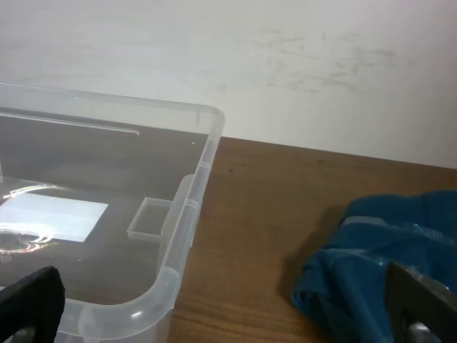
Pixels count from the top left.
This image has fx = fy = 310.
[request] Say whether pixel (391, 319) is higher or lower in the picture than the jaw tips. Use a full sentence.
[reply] In the picture, pixel (391, 319) appears lower than the jaw tips.
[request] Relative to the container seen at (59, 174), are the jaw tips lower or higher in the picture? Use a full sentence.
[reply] The jaw tips are lower in the picture.
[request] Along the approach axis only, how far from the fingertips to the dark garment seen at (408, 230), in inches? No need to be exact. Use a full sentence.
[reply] Measured along the approach axis, the fingertips are short of the dark garment seen at (408, 230) by 7 in.
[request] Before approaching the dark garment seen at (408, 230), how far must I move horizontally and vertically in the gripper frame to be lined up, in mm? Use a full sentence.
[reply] The in-plane displacement from the gripper axis to the dark garment seen at (408, 230) amounts to 196 mm right and 109 mm down.
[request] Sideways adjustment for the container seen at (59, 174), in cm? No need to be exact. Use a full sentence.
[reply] To line the gripper up with the container seen at (59, 174), it needs to move 21 cm left.
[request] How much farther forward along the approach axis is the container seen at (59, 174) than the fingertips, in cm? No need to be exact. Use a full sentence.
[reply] The fingertips would draw level with the container seen at (59, 174) after a forward move of 31 cm.
